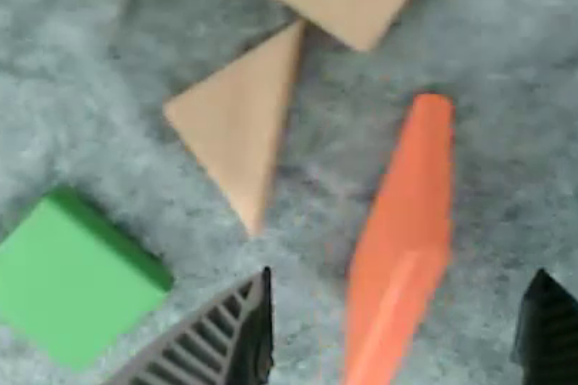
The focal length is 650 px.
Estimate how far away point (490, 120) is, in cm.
13.4
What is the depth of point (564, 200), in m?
0.14
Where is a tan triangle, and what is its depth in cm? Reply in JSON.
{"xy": [228, 117], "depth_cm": 13.2}
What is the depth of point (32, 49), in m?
0.13
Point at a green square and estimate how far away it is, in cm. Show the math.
Position in the image: (67, 278)
Endpoints: (10, 234), (126, 331)
Span in the image = √((126 - 10)² + (331 - 234)²) = 151 px
Physical span ≈ 3.5 cm
Distance from the camera = focal length · physical span / span in the image = 650 · 3.5 / 151 = 15.1 cm
